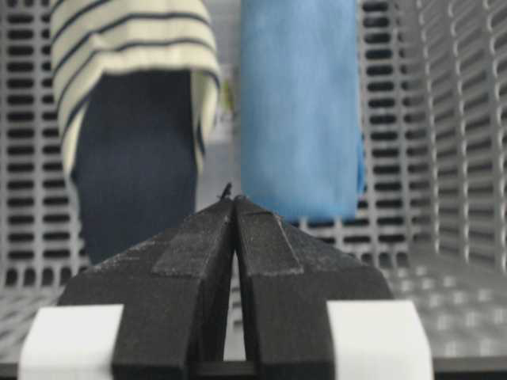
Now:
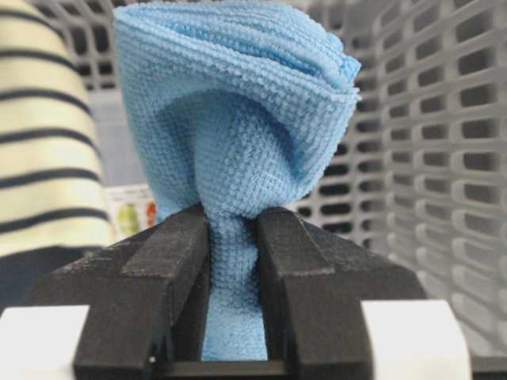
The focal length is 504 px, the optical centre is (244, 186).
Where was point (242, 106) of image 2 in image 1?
out of view
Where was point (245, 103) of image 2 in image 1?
out of view
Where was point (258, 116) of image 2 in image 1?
out of view
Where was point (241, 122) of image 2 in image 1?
out of view
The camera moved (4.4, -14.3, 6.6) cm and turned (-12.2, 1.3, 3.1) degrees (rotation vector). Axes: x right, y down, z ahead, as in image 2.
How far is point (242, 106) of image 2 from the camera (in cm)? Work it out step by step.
Match in image 1: out of view, so can't triangulate
Depth: about 12.1 cm
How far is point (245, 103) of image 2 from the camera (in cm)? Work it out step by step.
Match in image 1: out of view, so can't triangulate
Depth: about 12.1 cm
